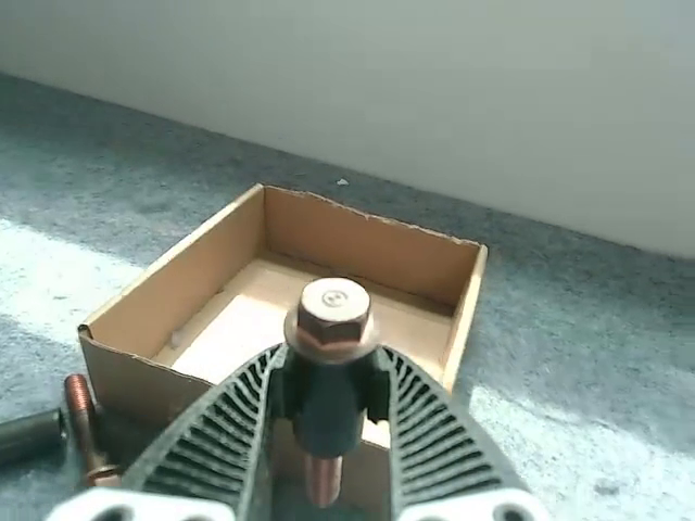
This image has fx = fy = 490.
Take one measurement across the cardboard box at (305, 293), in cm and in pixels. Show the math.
True size ≈ 19.1 cm
Opposite edges: (86, 320), (482, 272)
Size in pixels = sqrt((482 - 86)^2 + (320 - 272)^2) = 399 px
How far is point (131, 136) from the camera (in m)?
0.478
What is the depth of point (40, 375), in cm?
24.0
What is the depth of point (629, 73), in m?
0.351
